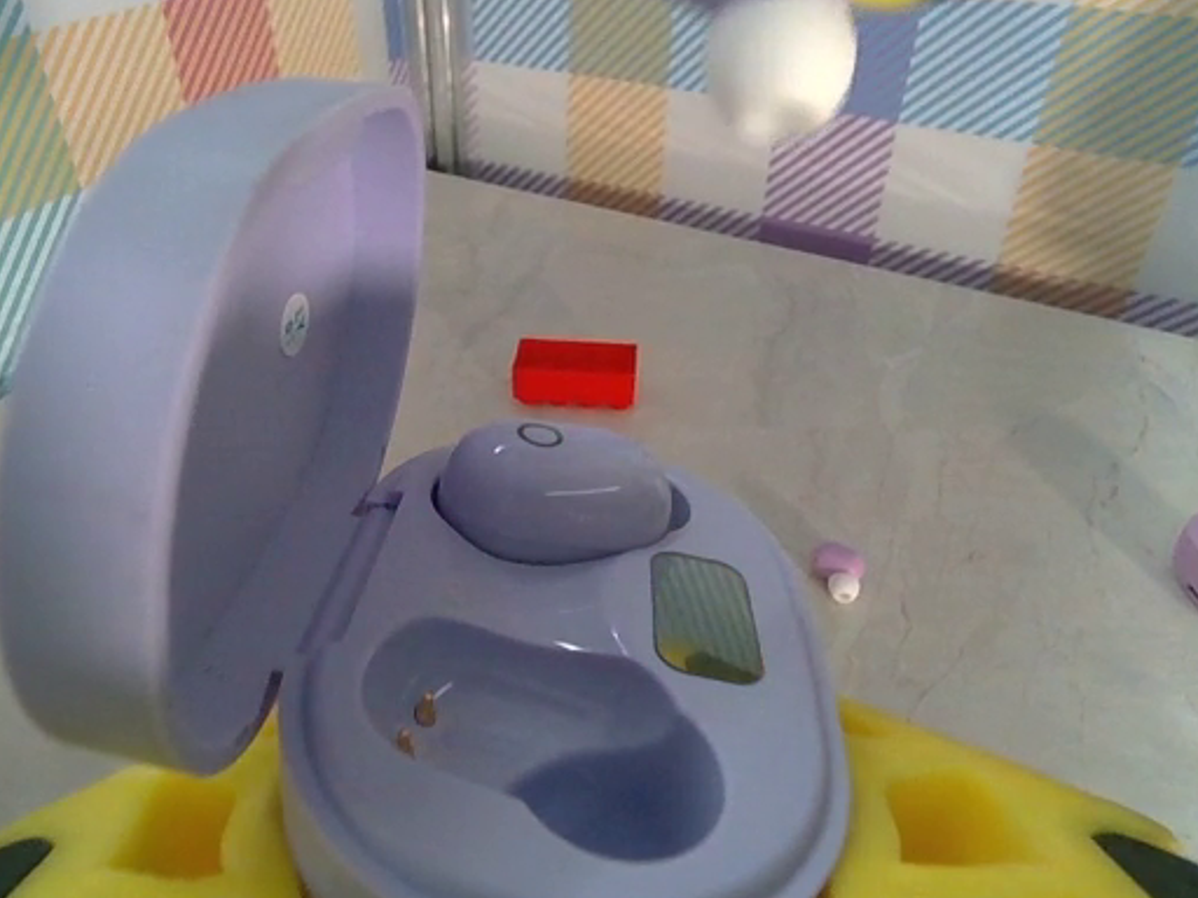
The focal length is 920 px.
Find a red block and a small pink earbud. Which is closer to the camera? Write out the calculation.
Red block: pixel (576, 375), depth ≈ 47.4 cm
Small pink earbud: pixel (838, 574), depth ≈ 37.4 cm
Compare the depths: 37.4 < 47.4
Closer to the camera: small pink earbud
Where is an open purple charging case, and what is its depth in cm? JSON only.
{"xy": [597, 768], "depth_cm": 6.5}
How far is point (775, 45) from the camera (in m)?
0.072
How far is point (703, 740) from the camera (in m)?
0.061
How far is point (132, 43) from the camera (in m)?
0.540
